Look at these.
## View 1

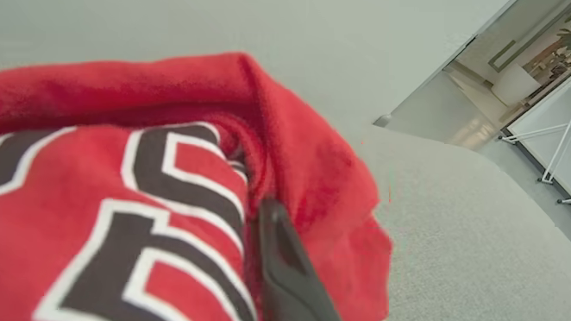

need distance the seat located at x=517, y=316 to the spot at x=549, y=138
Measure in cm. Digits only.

329.2

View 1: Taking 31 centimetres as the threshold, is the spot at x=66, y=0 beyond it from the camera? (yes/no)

yes

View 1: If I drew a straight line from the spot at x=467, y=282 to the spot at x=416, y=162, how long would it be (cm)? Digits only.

17.8

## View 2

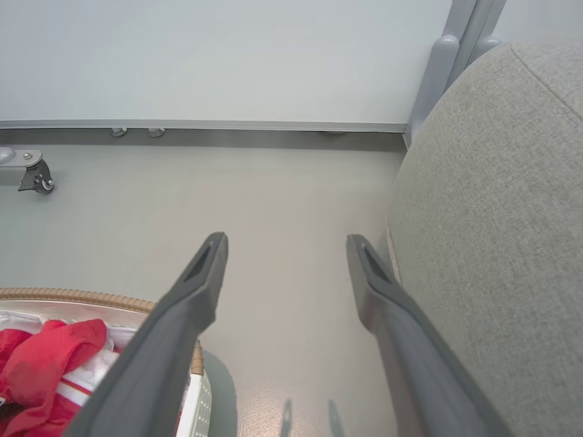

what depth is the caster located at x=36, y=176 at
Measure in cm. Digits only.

52.6

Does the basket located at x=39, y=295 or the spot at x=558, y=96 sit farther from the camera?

basket located at x=39, y=295

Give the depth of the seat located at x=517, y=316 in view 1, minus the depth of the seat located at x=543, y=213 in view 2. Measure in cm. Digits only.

25.5

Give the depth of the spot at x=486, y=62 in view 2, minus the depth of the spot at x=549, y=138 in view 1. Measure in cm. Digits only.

-301.7

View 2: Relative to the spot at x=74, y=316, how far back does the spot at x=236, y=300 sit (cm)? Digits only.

13.6

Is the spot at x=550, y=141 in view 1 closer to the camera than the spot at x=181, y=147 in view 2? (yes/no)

no

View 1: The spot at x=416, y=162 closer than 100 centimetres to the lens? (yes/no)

yes

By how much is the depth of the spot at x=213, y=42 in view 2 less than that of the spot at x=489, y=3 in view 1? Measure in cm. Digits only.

44.6

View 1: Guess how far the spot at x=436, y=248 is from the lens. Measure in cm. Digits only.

41.2

